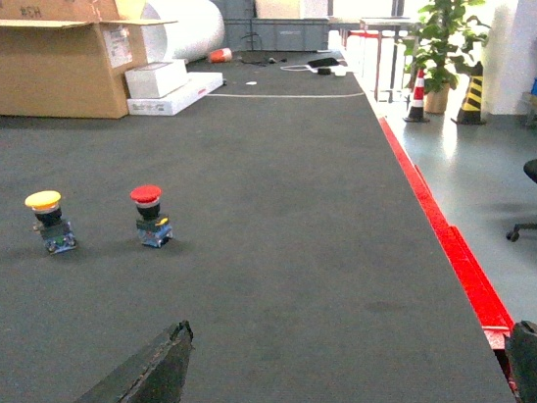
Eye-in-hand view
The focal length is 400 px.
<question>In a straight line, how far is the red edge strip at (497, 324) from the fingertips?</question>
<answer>378 mm.</answer>
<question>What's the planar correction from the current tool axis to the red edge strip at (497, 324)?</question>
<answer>Right: 186 mm; down: 217 mm.</answer>
